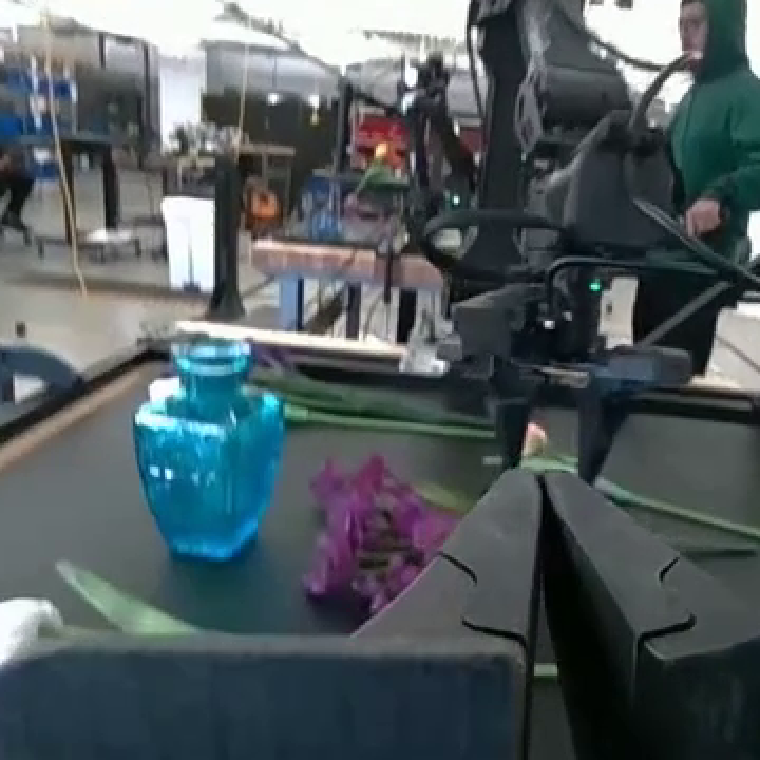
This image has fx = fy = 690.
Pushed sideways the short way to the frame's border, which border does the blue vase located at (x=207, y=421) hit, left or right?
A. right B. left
B
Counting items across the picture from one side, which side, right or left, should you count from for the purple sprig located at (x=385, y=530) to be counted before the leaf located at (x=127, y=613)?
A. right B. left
A
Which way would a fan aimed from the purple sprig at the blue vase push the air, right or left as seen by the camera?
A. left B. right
A
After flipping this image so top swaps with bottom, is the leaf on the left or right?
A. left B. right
A
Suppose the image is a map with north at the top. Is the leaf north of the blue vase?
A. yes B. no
B
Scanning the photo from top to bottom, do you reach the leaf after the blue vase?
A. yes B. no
A
